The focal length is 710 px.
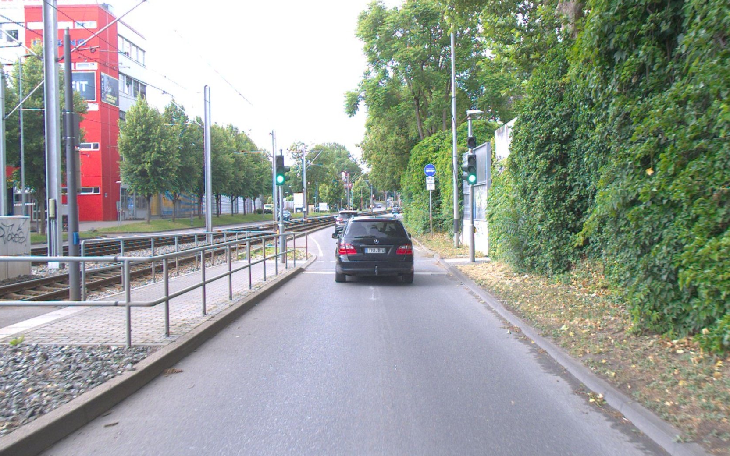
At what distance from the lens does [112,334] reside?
8332 mm

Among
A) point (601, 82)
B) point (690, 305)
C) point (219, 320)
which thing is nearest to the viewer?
point (690, 305)

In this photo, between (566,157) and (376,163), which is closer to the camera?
(566,157)

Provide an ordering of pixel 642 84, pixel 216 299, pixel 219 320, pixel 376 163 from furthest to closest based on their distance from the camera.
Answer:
pixel 376 163 → pixel 216 299 → pixel 219 320 → pixel 642 84

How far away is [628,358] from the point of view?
6.86m

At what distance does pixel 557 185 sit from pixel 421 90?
32246 millimetres

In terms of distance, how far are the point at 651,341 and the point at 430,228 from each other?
1220 inches

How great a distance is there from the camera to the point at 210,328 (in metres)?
8.83

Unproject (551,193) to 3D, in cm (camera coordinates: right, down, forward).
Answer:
(348, -62, 1307)

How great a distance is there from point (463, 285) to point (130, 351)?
31.8 feet

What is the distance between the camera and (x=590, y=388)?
6.32 meters

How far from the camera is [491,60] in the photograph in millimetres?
18021

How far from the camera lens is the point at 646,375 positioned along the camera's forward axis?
6.27 m

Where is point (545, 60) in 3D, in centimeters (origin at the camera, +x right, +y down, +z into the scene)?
(386, -342, 1498)

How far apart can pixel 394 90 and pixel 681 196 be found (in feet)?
141

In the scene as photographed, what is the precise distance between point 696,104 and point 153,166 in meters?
68.7

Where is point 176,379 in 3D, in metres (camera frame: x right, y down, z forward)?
(-1.77, 1.36, 6.75)

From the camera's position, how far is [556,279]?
1295cm

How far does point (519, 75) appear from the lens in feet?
59.0

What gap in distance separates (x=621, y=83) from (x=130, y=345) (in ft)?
19.2

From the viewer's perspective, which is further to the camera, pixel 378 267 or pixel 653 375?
pixel 378 267

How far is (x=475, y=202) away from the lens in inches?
1017
